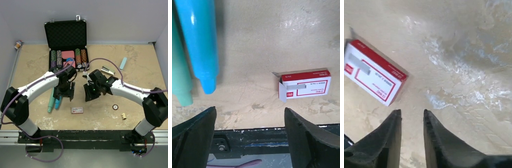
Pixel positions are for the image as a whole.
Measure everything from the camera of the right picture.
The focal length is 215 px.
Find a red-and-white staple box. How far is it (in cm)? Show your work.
Location: (373, 71)
Endpoints: (358, 85), (381, 55)
Size in the image = sqrt((381 - 358)^2 + (85 - 55)^2) = 38 px
Real size ≈ 4.1 cm
Distance from the camera = focal length * real size / size in the image = 215 * 4.1 / 38 = 23.2 cm
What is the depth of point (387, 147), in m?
0.083
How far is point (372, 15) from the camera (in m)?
0.206
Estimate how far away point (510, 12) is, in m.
0.158
